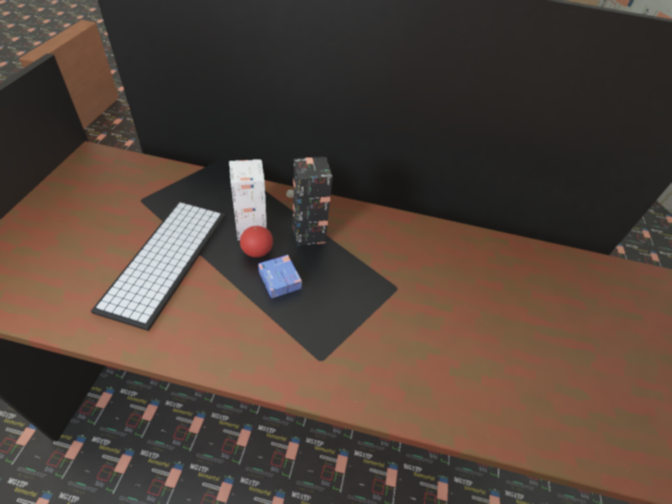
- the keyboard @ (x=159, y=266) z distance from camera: 976 mm
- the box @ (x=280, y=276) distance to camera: 971 mm
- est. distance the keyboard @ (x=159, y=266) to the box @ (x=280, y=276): 273 mm
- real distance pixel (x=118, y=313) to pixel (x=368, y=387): 528 mm
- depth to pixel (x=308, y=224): 1028 mm
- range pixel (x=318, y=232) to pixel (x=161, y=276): 371 mm
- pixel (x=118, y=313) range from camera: 889 mm
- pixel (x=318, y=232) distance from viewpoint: 1056 mm
